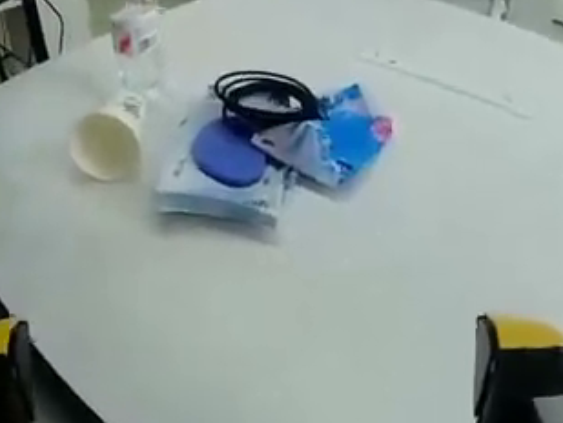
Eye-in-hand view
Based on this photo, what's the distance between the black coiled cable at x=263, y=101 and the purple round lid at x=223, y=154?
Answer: About 10.7 cm
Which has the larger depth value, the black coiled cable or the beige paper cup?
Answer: The black coiled cable
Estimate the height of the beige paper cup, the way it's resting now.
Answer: About 6.6 cm
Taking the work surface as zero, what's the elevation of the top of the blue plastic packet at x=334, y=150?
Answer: About 4.3 cm
